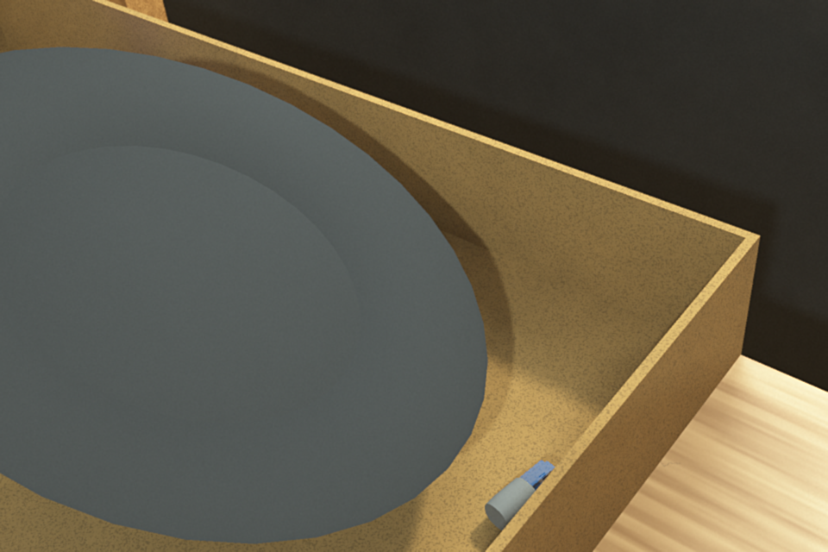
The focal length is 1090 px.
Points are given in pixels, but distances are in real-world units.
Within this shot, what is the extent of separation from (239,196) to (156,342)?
10.5cm

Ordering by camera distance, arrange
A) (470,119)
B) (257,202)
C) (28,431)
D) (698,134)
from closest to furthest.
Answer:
(28,431) < (257,202) < (698,134) < (470,119)

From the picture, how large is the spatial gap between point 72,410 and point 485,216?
0.907 ft

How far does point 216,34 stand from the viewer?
124.4cm

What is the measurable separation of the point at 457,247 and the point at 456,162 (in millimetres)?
53

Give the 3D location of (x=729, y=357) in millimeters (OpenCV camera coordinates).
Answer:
(149, 39, 515)

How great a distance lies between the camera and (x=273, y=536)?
365 millimetres

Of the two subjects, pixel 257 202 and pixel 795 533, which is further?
pixel 257 202

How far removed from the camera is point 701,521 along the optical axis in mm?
460

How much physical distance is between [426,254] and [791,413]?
18.4 centimetres

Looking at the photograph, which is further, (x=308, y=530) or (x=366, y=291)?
(x=366, y=291)

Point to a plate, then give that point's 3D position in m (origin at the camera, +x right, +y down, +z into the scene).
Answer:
(216,307), at (-0.080, 0.013, 0.443)

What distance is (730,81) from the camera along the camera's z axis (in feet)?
2.746

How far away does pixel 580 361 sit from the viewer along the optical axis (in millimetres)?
531

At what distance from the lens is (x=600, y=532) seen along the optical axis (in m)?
0.453

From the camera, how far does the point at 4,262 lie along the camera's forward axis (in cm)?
41.1

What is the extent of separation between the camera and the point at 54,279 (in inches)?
16.36

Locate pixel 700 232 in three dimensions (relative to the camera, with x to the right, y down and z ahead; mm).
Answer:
(131, -20, 495)
